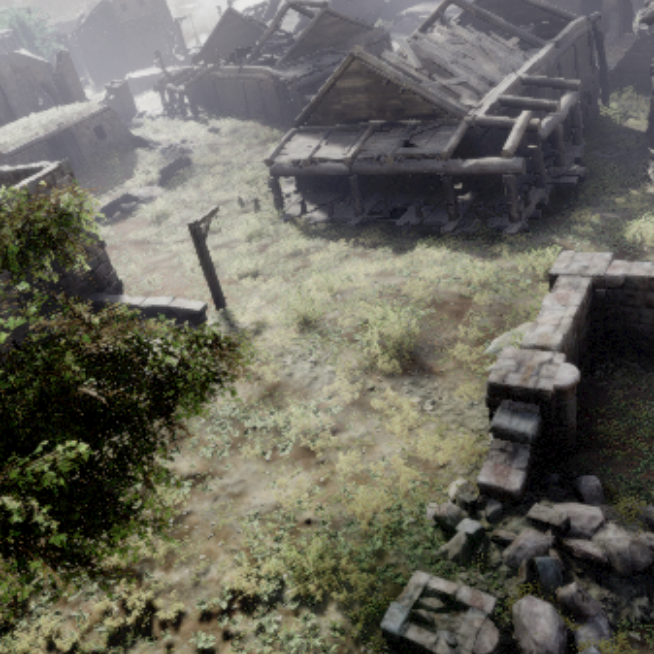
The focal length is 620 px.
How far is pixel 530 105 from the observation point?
25173 mm

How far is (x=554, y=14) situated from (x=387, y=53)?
12839mm

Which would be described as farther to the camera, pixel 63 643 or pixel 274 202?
pixel 274 202

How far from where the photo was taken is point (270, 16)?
59.1 metres

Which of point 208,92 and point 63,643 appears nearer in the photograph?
point 63,643

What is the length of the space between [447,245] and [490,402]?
10.4m

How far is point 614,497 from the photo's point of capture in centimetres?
1252

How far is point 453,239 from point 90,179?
21825 millimetres

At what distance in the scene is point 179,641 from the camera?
10886 mm

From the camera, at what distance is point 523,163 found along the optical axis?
2214 cm

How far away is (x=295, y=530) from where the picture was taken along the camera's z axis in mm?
12790

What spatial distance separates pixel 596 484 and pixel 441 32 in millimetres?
23238

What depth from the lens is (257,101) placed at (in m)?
41.5

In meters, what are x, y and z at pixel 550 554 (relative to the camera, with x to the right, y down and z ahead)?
(3.74, 3.82, 11.12)

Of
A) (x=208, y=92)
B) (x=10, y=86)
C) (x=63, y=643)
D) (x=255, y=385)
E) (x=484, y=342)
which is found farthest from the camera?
(x=208, y=92)

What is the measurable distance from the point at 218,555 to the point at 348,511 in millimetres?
2752

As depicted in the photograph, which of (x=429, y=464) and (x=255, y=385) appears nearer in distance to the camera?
(x=429, y=464)

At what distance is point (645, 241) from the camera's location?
71.5 ft

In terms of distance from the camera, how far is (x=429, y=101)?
24880 mm

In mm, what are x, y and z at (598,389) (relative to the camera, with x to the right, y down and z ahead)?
(6495, 1447, 15689)

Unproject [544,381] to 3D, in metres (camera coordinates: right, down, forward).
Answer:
(4.33, 1.05, 12.99)

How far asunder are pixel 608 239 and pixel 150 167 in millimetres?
24804

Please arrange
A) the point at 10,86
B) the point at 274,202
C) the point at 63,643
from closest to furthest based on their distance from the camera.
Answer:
the point at 63,643, the point at 274,202, the point at 10,86
